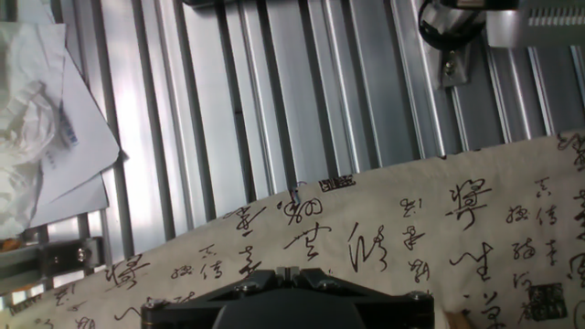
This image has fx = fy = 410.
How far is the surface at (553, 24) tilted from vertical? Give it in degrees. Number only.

65

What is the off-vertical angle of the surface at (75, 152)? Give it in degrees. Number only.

90

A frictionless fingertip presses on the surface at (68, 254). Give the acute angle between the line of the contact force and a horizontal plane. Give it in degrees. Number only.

41

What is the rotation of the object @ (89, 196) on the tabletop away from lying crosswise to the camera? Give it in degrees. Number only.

27

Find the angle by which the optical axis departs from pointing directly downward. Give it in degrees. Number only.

5

